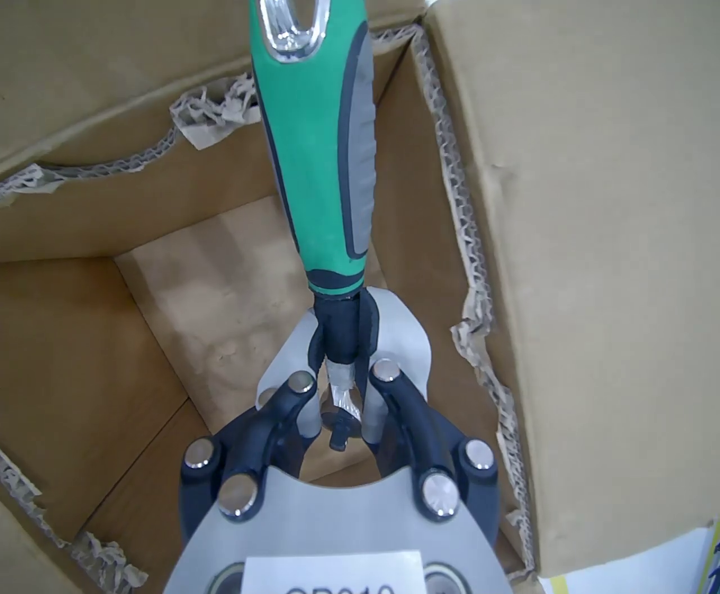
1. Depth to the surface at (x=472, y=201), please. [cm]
11.5 cm.
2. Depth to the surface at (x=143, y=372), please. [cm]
22.1 cm.
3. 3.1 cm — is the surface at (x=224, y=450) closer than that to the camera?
No.
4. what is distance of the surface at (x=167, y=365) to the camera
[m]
0.250 m.
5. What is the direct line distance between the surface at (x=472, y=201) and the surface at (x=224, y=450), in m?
0.126 m.
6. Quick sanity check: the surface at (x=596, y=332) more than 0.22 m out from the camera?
No.
